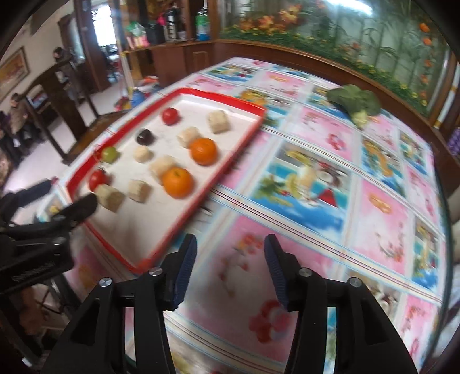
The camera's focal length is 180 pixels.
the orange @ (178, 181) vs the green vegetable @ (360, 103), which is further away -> The green vegetable.
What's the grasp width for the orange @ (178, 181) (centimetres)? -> About 3.3 centimetres.
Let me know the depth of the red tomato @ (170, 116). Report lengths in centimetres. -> About 26.4 centimetres.
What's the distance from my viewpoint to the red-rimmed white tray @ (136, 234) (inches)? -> About 6.9 inches.
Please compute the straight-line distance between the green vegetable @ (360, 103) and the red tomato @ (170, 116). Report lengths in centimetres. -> About 39.0 centimetres.
